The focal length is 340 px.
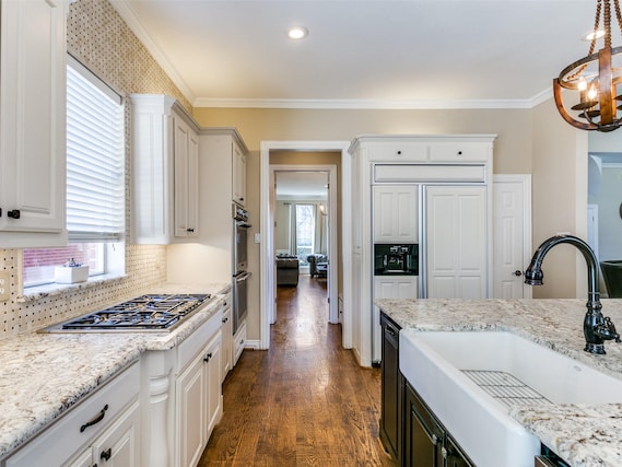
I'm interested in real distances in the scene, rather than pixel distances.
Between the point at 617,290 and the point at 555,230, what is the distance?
1933 millimetres

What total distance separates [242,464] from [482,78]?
3.82 metres

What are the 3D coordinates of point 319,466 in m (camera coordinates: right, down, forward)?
(0.05, 1.35, 1.97)

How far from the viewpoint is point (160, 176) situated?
2317 mm

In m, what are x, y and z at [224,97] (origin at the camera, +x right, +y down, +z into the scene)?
(-0.96, -1.51, 3.76)

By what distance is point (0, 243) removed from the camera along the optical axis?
0.98 m

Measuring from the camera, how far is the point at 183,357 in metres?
1.57

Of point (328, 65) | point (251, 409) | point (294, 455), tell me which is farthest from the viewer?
point (328, 65)

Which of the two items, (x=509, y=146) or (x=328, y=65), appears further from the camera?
(x=509, y=146)

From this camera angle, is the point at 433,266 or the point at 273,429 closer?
the point at 273,429

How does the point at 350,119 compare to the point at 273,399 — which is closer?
the point at 273,399

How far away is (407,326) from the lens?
1.59m

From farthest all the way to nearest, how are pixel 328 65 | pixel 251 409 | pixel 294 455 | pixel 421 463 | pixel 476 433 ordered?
1. pixel 328 65
2. pixel 251 409
3. pixel 294 455
4. pixel 421 463
5. pixel 476 433

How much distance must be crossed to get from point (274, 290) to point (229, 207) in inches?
101

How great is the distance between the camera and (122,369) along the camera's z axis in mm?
1202

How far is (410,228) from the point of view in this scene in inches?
136

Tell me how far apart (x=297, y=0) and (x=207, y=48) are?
0.95 metres

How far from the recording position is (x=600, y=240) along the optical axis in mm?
6663

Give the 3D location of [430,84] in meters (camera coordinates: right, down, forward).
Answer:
(1.22, -1.52, 3.50)

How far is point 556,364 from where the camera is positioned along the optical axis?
1282 millimetres

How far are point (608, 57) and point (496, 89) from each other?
2.19 meters

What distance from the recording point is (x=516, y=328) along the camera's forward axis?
4.97 ft

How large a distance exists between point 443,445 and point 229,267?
7.55 feet
